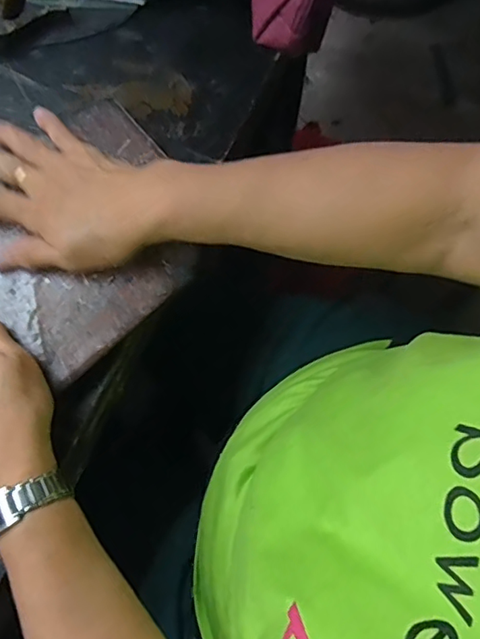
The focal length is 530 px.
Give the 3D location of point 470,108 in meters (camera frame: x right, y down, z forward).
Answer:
(0.571, -0.531, 1.399)

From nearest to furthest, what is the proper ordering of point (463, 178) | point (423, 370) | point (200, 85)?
point (423, 370)
point (463, 178)
point (200, 85)

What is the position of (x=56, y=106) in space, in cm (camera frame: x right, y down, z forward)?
(-15.5, -18.0, 43.5)

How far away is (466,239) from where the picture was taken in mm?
331

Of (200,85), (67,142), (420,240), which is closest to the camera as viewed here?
(420,240)

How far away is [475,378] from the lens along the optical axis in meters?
0.243

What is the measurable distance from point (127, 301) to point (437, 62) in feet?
4.346

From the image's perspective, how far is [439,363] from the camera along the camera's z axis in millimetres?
277

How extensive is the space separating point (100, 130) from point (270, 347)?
25.0 centimetres

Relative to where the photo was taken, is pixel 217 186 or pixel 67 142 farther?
pixel 67 142

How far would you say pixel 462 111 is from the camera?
140.5 cm

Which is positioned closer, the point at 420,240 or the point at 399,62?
the point at 420,240

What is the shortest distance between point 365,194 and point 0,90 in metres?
0.322

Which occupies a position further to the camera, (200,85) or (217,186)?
(200,85)

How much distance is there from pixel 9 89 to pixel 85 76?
0.066 metres

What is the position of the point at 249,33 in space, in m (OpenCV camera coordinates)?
(0.007, -0.249, 0.464)

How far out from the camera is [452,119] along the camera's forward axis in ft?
4.668

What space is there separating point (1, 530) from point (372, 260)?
0.951ft

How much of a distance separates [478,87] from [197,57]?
118.8cm

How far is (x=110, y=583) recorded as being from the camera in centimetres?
31.1

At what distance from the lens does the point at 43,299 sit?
375 mm

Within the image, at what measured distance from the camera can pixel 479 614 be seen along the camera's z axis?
20.4 cm

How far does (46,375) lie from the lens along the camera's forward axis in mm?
359
